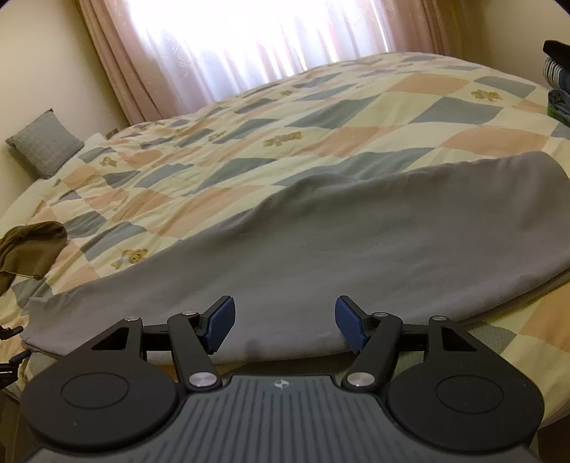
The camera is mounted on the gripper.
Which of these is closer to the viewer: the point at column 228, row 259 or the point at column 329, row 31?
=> the point at column 228, row 259
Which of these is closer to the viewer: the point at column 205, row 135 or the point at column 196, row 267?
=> the point at column 196, row 267
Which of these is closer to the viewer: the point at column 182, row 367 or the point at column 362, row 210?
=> the point at column 182, row 367
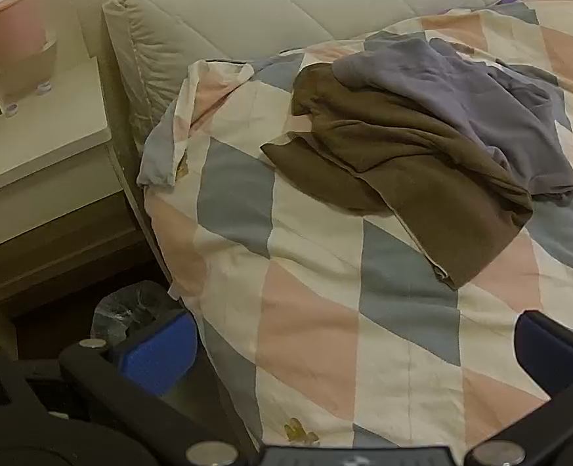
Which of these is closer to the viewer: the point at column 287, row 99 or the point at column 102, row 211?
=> the point at column 287, row 99
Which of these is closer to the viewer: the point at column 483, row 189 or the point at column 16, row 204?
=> the point at column 483, row 189
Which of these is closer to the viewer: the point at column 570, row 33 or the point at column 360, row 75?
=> the point at column 360, row 75
